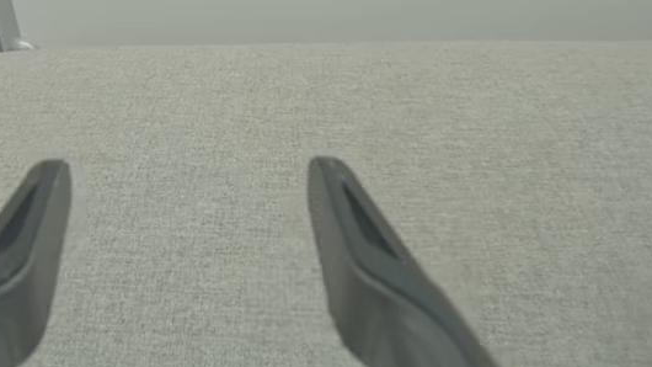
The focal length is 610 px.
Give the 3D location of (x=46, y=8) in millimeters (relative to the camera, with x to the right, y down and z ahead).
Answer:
(-317, -204, 631)

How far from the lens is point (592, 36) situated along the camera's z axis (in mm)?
671

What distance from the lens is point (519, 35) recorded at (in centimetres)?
66.8

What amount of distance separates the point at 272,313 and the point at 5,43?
0.604 metres

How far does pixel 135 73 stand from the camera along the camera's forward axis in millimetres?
375

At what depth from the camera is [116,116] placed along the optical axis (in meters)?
0.326

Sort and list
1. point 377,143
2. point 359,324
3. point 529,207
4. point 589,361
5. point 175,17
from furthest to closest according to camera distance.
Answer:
point 175,17 → point 377,143 → point 529,207 → point 589,361 → point 359,324

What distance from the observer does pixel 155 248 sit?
0.250 m

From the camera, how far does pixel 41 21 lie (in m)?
0.644

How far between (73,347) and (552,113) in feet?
0.862

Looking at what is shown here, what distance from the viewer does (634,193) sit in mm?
293

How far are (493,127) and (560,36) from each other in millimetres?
390

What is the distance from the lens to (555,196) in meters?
0.288

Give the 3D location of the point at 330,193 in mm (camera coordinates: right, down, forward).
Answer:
(1, 2, 101)

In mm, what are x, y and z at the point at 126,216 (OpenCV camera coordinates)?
(-89, 15, 263)

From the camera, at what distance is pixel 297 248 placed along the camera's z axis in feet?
0.838

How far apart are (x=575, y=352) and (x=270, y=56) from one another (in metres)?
0.256

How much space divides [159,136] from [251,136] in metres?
0.050

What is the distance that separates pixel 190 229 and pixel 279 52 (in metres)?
0.191

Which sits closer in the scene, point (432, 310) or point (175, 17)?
point (432, 310)

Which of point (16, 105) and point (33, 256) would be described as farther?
point (16, 105)

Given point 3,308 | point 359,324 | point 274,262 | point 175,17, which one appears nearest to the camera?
point 3,308

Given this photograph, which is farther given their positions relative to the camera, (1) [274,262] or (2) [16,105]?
(2) [16,105]
